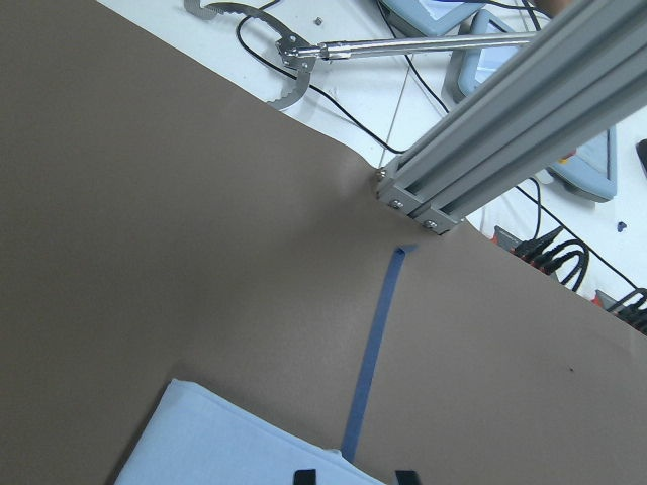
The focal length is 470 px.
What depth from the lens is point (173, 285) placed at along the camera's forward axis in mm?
266

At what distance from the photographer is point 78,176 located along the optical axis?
0.868ft

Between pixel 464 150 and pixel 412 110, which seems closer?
pixel 464 150

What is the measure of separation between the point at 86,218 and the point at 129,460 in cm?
12.8

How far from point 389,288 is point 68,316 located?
0.201 meters

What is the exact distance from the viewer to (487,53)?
26.74 inches

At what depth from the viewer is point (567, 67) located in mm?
239

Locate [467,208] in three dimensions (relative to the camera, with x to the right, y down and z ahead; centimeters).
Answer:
(10.4, -2.7, 34.1)

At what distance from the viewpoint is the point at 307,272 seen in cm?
30.9

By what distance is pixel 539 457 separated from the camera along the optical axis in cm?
33.9

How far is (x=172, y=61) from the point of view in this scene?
32.5 centimetres

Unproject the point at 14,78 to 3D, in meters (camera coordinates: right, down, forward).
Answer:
(-0.178, -0.096, 0.269)

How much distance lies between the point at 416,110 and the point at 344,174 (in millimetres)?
291

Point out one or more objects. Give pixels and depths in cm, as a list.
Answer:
- aluminium post (505, 121): 27.4 cm

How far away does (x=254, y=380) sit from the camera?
0.871 feet

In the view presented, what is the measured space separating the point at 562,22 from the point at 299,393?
241 mm

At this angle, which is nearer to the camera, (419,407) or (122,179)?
(122,179)

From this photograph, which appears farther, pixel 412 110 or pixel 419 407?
pixel 412 110
